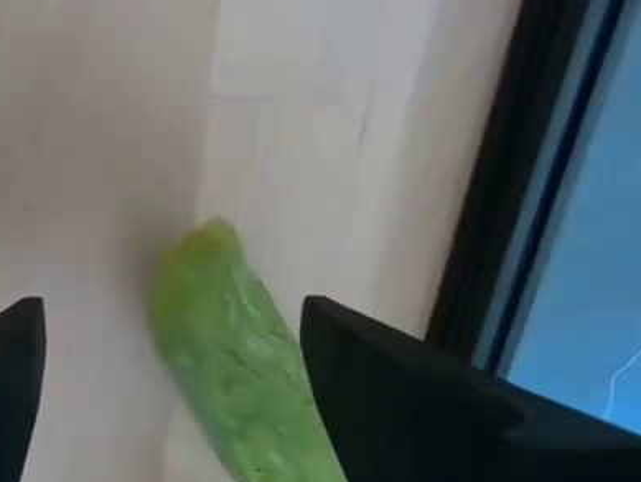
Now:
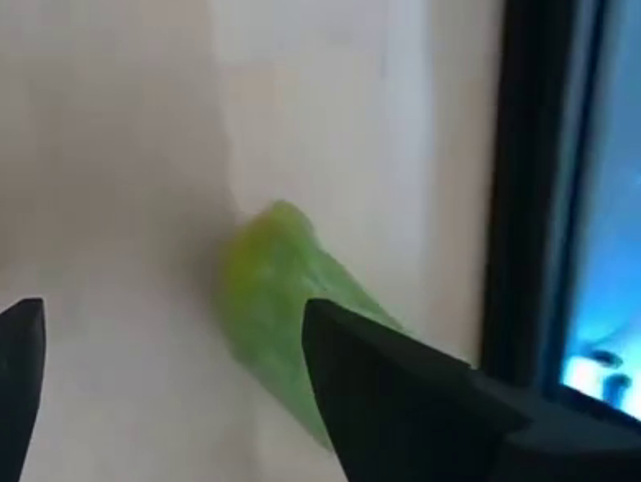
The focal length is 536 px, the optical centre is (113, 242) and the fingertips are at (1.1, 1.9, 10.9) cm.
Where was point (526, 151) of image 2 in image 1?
[484, 235]
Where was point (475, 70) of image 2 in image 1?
[452, 152]
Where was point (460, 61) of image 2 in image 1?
[439, 142]
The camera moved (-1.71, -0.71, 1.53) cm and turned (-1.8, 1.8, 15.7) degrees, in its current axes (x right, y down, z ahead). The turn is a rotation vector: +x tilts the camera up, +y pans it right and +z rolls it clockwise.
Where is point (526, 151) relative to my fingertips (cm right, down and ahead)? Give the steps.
Match in image 1: (484, 235)
Lens distortion: small
With the camera's turn undone = (484, 235) rotated by (1.8, -1.8, -15.7) degrees = (444, 122)
Parallax in x = 444 - 526 = -82 px
Pixels from centre = 444 - 113 = 331 px
Depth = (focal length · move right - pixels from centre · move ahead) / parallax = (536 · (-1.71) - 331 · 1.53) / (-82) = (-916.56 - 506.43) / (-82) = -1422.99 / (-82) = 17.4 cm
Right of the camera ≈ 13.7 cm
Down from the camera ≈ -3.0 cm
Offset = (right, down, depth) - fingertips = (13.7, -3.0, 17.4) - (1.1, 1.9, 10.9) = (12.6, -4.9, 6.5) cm
Is that point where the fingertips would close? no
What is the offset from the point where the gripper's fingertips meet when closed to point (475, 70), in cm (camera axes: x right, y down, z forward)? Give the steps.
Match in image 1: (452, 152)
Lens distortion: small
With the camera's turn undone = (452, 152) rotated by (1.8, -1.8, -15.7) degrees = (393, 51)
Parallax in x = 393 - 475 = -82 px
Pixels from centre = 393 - 113 = 280 px
Depth = (focal length · move right - pixels from centre · move ahead) / parallax = (536 · (-1.71) - 280 · 1.53) / (-82) = (-916.56 - 428.4) / (-82) = -1344.96 / (-82) = 16.4 cm
Right of the camera ≈ 11.3 cm
Down from the camera ≈ -5.3 cm
Offset = (right, down, depth) - fingertips = (11.3, -5.3, 16.4) - (1.1, 1.9, 10.9) = (10.2, -7.2, 5.5) cm
Is that point where the fingertips would close? no
